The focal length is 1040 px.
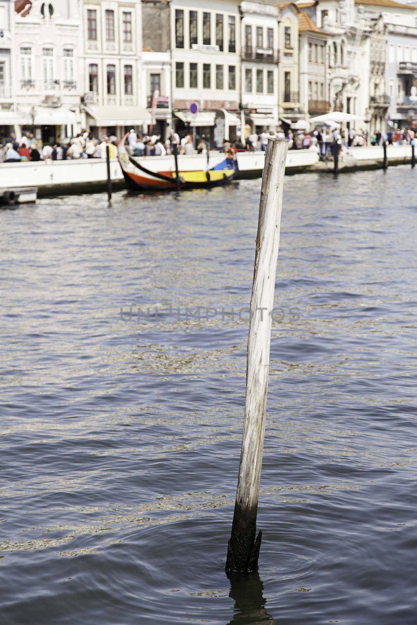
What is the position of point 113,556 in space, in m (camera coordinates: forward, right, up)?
(5.88, -0.54, -1.38)

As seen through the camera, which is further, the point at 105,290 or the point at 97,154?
the point at 97,154

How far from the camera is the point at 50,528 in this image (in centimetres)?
624

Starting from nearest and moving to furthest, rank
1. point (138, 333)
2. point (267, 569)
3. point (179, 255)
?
point (267, 569) < point (138, 333) < point (179, 255)

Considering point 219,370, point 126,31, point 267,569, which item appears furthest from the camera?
point 126,31

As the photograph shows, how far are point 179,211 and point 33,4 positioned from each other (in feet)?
81.6

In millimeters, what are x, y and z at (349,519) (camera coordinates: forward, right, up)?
(6359, 863, -1272)

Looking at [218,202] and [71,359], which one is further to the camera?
[218,202]

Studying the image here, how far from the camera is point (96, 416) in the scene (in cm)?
852

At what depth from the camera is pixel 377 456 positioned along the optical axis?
294 inches

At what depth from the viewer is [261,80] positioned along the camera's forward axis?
2665 inches

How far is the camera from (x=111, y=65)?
2142 inches

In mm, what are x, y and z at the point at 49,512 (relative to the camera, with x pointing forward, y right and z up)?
(6480, -997, -1250)

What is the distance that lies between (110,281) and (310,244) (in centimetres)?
646

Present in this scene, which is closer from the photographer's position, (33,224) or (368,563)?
(368,563)

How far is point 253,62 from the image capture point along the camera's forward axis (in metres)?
66.9

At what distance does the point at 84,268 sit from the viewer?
1789cm

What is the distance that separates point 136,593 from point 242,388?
159 inches

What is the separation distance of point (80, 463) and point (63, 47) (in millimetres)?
46510

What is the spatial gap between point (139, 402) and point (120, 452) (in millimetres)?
1352

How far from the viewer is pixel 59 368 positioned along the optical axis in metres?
10.2

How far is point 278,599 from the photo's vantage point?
5.38 m

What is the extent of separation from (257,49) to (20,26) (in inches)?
867
